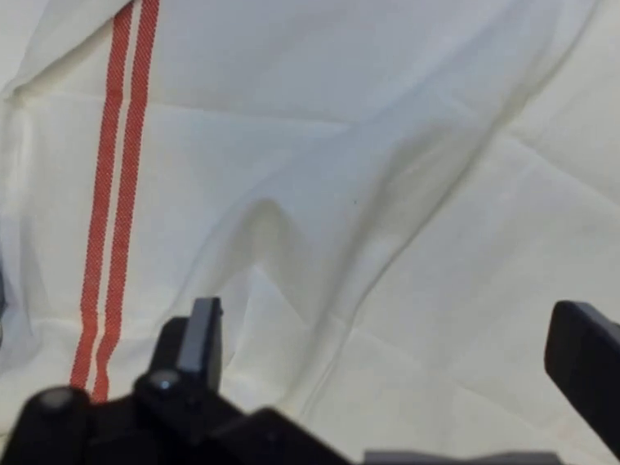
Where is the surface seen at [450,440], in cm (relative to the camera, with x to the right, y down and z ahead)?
(9.4, 14.0, 40.5)

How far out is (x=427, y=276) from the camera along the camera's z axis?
0.377 metres

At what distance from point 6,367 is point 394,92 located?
28.8 centimetres

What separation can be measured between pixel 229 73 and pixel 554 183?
20.1 centimetres

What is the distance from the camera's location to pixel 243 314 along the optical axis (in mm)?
364

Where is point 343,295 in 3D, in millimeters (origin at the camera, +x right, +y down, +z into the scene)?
(20, 39, 372)

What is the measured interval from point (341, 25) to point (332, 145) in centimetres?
6.6

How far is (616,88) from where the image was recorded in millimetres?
354

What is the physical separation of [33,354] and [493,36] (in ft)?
1.086

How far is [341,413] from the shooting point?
39.7cm

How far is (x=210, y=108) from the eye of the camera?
0.350m

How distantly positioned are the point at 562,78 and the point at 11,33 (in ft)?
1.029

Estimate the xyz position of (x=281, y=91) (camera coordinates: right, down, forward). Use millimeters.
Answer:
(-17, -81, 349)

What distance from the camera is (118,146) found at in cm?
35.2

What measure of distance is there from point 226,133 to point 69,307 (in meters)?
0.150

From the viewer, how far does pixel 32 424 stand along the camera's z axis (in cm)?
9.6

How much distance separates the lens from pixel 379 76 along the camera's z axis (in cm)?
35.0

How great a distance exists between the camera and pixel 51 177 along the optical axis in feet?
1.167
